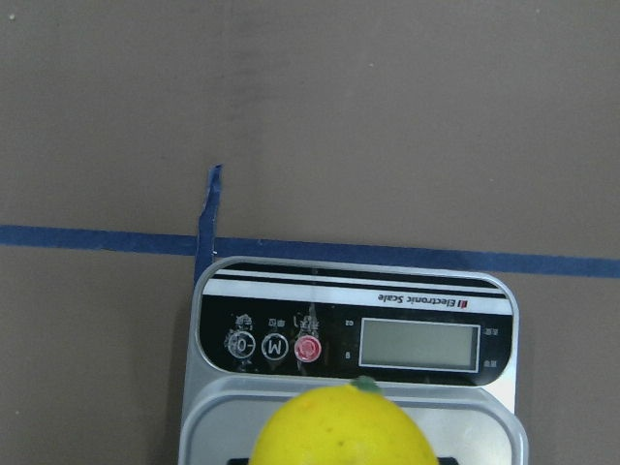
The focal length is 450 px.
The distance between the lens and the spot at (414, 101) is 227 mm.
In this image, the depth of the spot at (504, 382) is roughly 204 mm.
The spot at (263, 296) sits 200 mm from the camera.
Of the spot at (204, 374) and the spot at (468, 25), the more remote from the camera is the spot at (468, 25).
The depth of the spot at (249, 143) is 223 mm.
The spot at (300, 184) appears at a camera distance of 224 mm.
